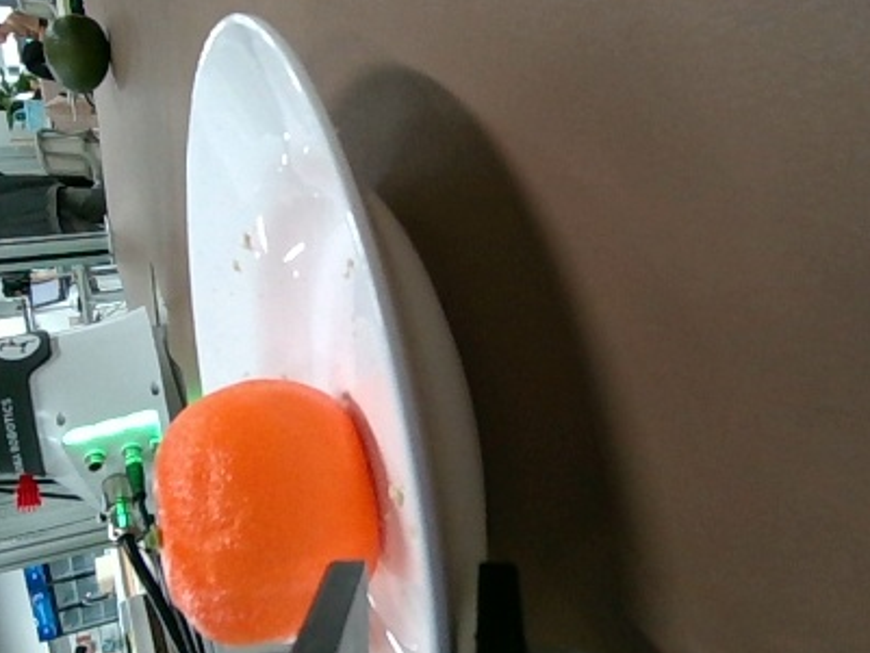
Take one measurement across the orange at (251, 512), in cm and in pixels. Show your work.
True span ≈ 6.0 cm
Opposite edges: (159, 527), (384, 491)
Span in pixels = √((384 − 159)² + (527 − 491)²) = 228 px
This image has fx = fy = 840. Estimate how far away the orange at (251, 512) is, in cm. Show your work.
Distance = focal length × true span / span in pixels = 840 × 6.0 / 228 = 22.1 cm
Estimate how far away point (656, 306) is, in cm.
12.8
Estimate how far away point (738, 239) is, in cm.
11.0
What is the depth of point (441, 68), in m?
0.183
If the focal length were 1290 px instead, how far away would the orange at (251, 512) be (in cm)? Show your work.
Distance = focal length × true span / span in pixels = 1290 × 6.0 / 228 = 33.9 cm
